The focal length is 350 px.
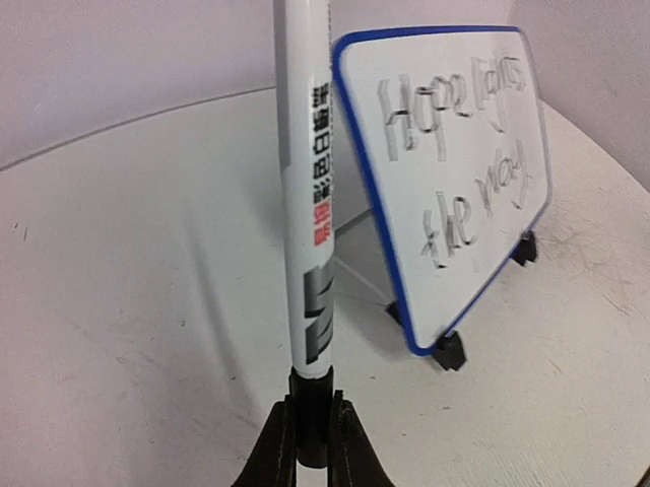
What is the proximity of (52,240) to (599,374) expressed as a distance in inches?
22.95

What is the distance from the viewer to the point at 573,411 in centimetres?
21.5

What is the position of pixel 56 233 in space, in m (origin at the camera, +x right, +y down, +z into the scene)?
(-0.294, -0.004, 0.316)

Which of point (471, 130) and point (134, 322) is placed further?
point (134, 322)

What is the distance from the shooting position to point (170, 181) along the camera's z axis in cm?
37.8

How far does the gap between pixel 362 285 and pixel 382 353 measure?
65 millimetres

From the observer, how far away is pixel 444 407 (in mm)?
226

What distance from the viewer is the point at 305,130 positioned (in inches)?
2.43

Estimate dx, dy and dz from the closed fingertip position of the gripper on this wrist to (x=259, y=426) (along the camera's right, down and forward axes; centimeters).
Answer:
(-4.0, 8.0, 12.0)

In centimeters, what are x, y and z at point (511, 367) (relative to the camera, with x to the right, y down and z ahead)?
(16.5, 11.0, 24.6)

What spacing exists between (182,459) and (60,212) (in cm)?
31.6

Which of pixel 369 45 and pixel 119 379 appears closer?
pixel 369 45

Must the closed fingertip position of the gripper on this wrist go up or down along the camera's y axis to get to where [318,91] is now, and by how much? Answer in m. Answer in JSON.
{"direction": "up", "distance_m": 0.079}

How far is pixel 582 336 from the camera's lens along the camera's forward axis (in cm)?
26.2

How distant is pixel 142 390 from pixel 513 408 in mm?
289

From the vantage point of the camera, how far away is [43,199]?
350mm

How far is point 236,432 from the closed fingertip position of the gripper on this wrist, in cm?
15.4

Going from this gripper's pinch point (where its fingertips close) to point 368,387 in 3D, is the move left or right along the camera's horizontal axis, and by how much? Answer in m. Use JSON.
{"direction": "right", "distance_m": 0.038}

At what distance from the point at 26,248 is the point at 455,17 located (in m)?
0.842

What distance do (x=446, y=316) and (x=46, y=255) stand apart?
0.392 metres

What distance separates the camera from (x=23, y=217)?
32.7 centimetres

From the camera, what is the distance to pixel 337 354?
0.254 metres

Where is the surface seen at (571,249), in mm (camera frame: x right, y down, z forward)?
(305, 14, 336)

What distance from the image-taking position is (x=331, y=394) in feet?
0.275

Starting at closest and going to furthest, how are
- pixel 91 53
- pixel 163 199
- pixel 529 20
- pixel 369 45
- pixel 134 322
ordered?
pixel 369 45 < pixel 134 322 < pixel 163 199 < pixel 91 53 < pixel 529 20

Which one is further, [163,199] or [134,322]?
[163,199]

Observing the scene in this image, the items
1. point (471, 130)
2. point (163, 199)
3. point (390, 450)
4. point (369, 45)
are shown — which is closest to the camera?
point (369, 45)
